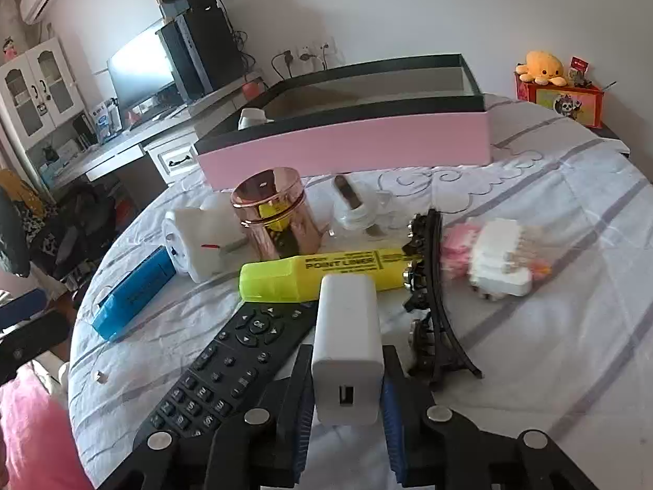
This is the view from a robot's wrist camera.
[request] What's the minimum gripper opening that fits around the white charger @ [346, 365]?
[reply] 0.9 inches
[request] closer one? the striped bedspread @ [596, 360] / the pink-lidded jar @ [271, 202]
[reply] the striped bedspread
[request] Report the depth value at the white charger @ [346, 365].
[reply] 3.9 inches
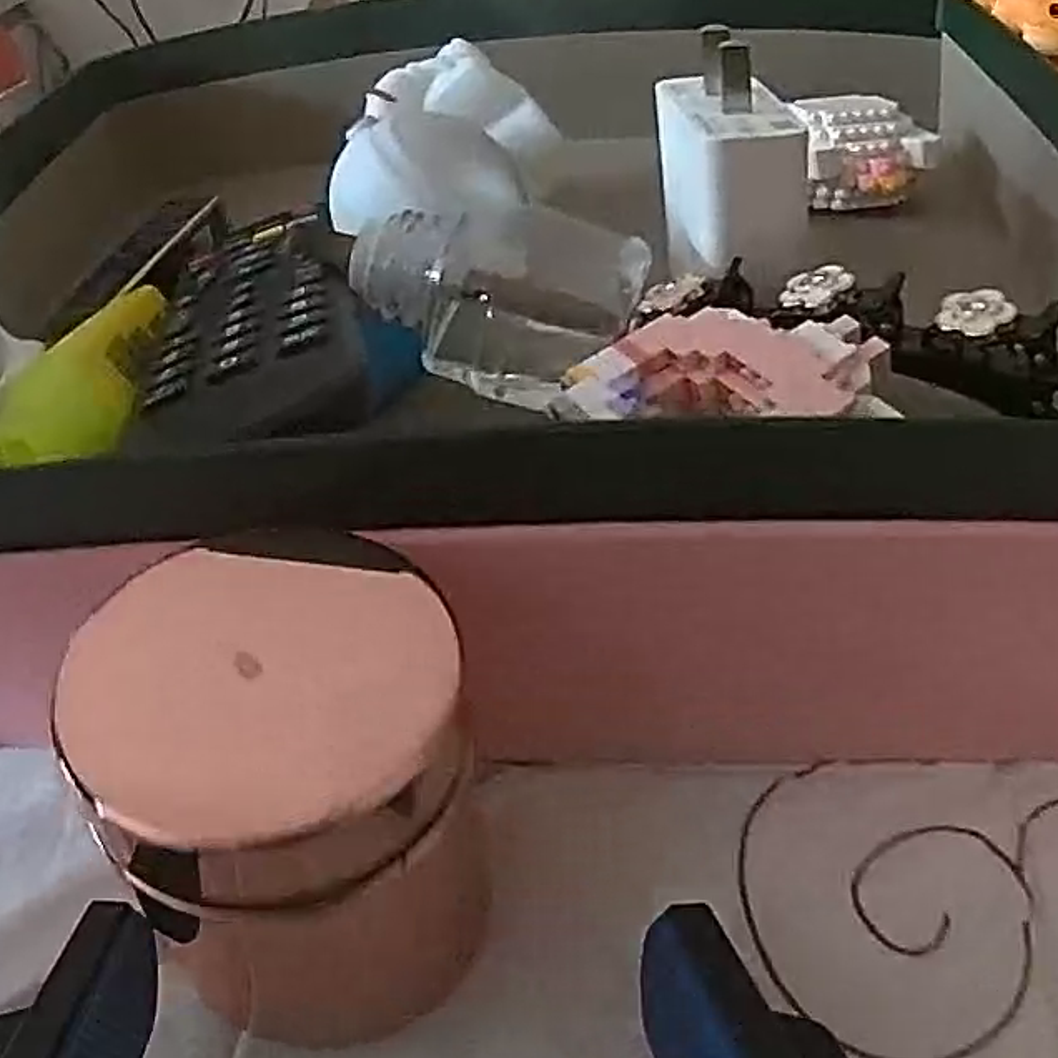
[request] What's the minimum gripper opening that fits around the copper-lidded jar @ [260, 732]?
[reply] 1.5 inches
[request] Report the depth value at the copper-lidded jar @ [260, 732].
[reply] 4.0 inches
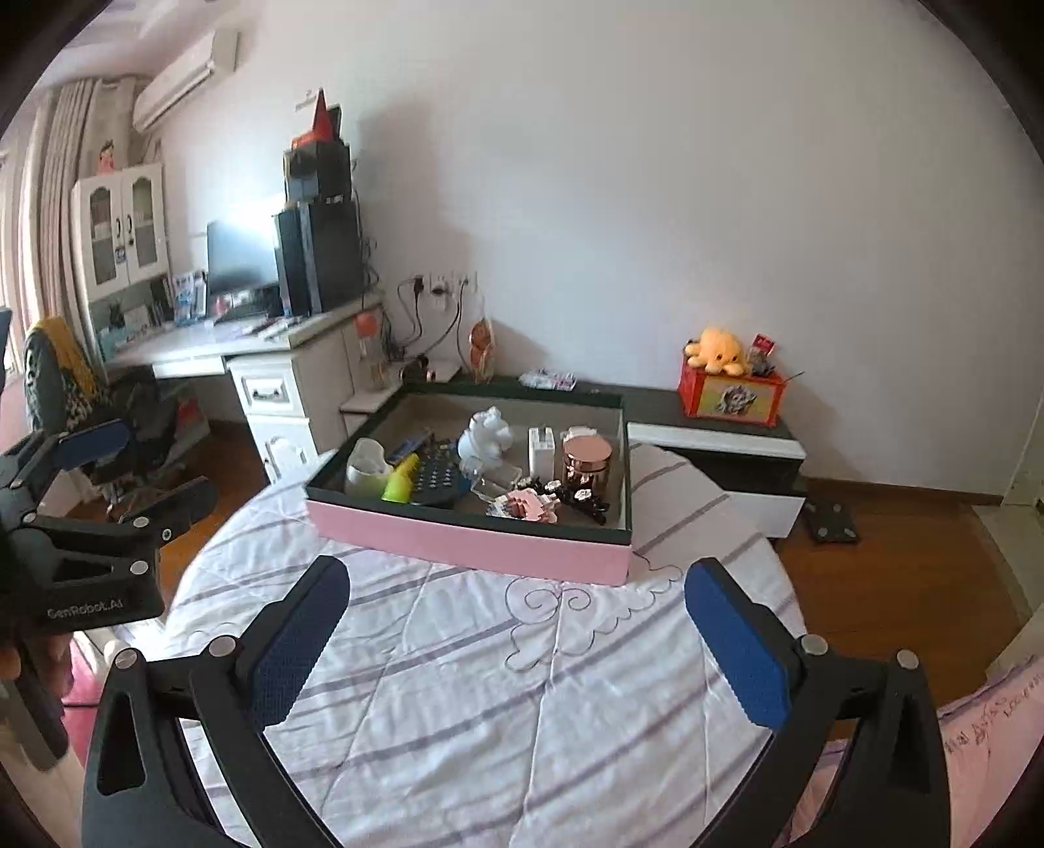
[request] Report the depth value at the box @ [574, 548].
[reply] 11.3 inches
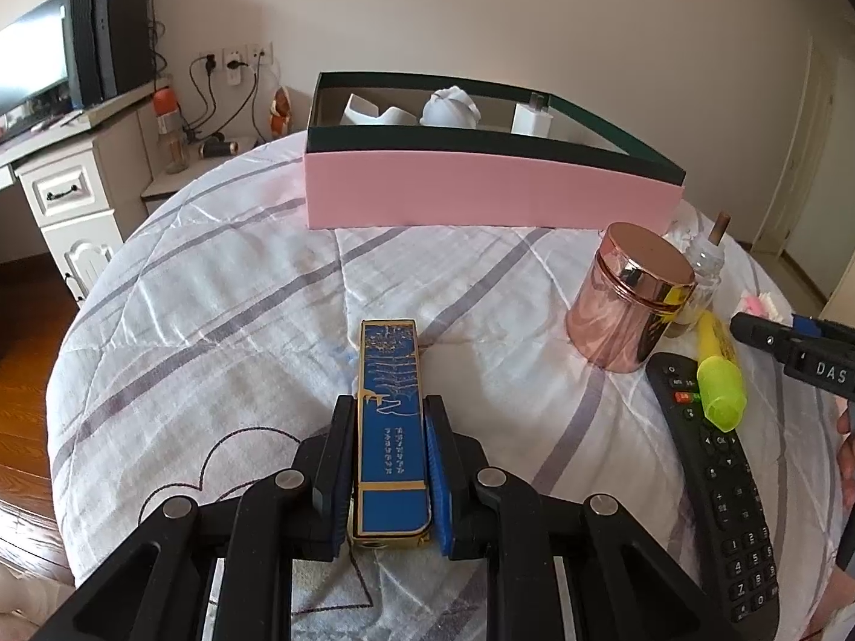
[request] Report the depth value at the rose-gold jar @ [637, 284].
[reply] 4.6 inches
